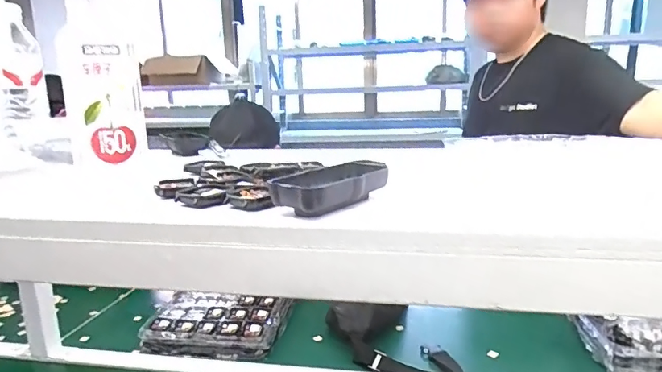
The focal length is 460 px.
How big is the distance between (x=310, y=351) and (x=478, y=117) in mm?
746

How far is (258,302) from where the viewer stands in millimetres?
1033

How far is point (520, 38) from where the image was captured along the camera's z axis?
111.3 cm

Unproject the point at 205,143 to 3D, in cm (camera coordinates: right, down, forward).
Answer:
(-18.8, -6.4, 69.8)

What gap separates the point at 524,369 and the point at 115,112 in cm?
81.4

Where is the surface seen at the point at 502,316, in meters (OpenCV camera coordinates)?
(0.400, 0.302, 1.079)

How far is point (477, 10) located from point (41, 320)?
1.17 metres

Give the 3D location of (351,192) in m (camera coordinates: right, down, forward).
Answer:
(0.016, 0.005, 0.360)

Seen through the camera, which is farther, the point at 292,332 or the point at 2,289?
the point at 2,289

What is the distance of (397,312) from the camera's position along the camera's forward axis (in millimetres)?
1021

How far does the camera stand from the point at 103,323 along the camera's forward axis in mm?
1163

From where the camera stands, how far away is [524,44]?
112.0 cm

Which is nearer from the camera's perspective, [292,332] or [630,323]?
[630,323]

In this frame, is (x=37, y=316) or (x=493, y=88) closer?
(x=37, y=316)

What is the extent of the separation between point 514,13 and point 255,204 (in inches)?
37.71

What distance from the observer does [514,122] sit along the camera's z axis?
1.11m

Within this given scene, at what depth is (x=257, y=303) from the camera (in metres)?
1.03

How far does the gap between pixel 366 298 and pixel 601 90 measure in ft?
2.92

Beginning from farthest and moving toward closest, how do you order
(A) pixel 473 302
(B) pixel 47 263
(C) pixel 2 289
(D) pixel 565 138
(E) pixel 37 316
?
(C) pixel 2 289
(B) pixel 47 263
(E) pixel 37 316
(D) pixel 565 138
(A) pixel 473 302

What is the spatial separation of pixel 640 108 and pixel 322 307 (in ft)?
2.44

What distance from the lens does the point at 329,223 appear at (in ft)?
1.15

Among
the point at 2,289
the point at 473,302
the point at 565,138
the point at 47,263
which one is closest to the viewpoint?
the point at 473,302

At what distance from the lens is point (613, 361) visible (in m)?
0.80
